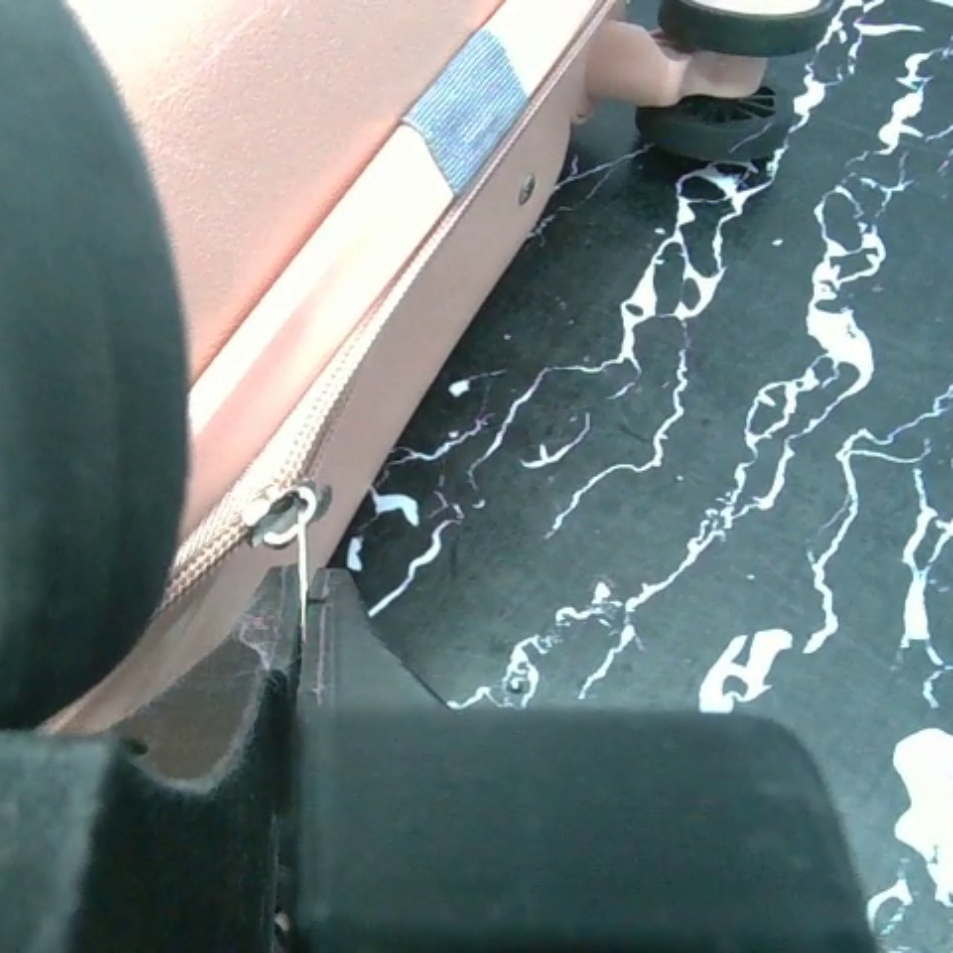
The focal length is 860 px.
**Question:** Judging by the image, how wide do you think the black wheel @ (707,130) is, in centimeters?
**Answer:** 2.3 centimetres.

